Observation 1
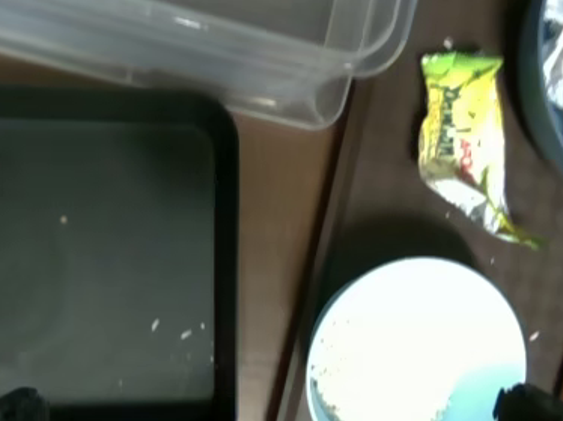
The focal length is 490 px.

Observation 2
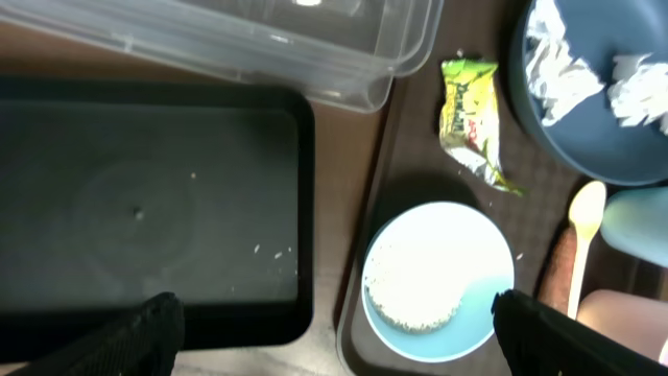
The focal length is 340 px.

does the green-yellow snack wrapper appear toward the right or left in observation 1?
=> Right.
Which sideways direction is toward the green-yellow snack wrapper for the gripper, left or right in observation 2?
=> Right.
